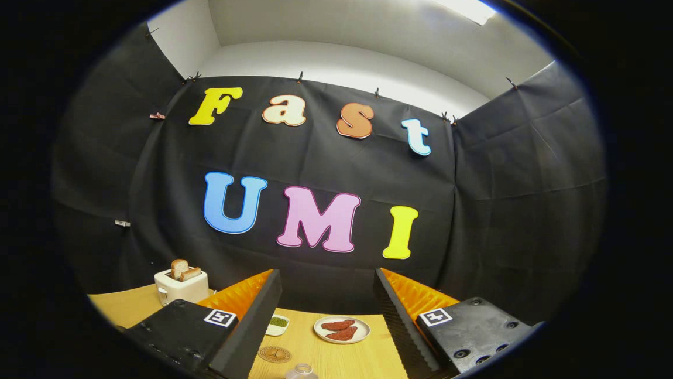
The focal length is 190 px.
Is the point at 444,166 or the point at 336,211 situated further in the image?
the point at 444,166

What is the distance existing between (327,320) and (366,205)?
579mm

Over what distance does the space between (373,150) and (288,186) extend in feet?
1.482

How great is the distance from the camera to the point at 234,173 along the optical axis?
0.793m

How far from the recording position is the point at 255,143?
841 mm

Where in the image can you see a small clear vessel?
(301, 378)

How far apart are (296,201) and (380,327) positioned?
696mm

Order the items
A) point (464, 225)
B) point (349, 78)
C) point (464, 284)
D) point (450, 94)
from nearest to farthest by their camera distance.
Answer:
point (464, 284) → point (464, 225) → point (349, 78) → point (450, 94)

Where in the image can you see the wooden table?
(332, 364)

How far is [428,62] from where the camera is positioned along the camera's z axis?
1.382 meters

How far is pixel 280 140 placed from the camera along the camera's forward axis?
86.3cm

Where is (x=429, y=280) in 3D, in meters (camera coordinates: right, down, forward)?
(0.480, 0.533, 0.795)

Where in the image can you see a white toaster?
[181, 284]

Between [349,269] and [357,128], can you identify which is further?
[357,128]

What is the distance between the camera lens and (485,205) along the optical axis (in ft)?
2.444

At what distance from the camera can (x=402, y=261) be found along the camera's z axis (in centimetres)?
80.2

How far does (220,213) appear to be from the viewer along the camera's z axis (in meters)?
0.741

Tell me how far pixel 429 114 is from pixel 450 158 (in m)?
0.363

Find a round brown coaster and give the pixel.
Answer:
(274, 354)

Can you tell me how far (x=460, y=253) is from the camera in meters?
0.775

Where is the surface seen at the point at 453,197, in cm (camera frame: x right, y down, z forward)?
(65.3, 4.5, 92.6)

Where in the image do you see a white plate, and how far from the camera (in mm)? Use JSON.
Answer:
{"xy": [342, 329], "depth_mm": 491}
